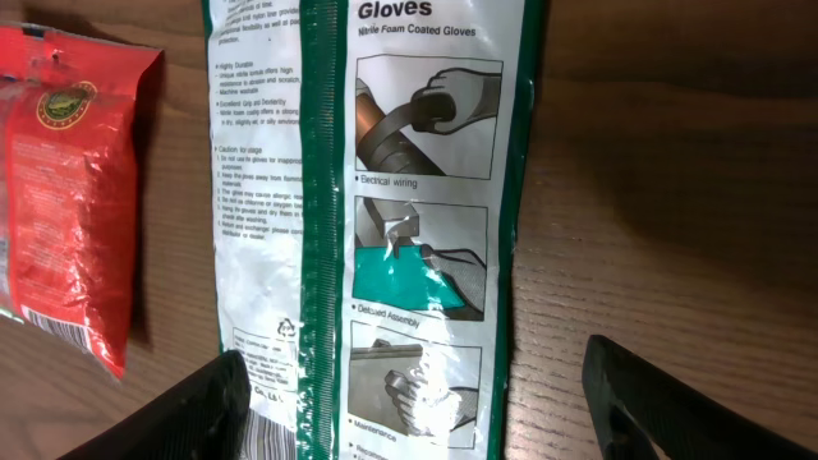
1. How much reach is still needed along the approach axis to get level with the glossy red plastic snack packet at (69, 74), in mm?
133
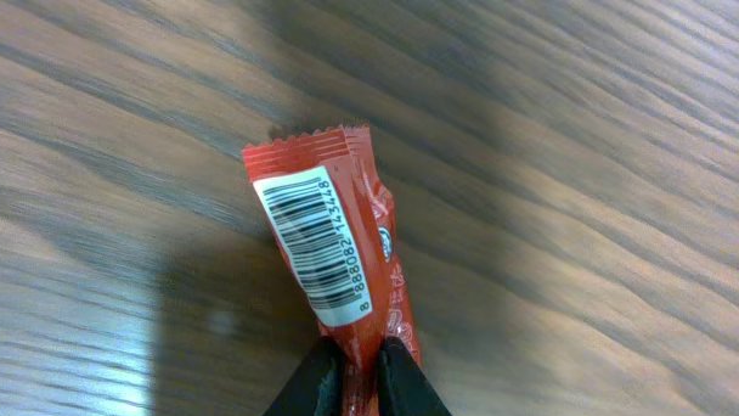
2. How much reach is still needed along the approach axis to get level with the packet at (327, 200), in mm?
6
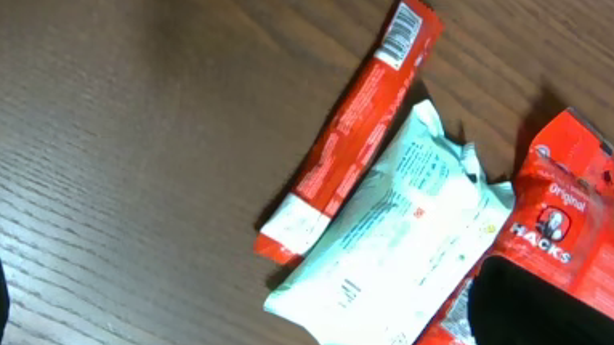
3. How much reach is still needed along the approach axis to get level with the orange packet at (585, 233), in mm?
142
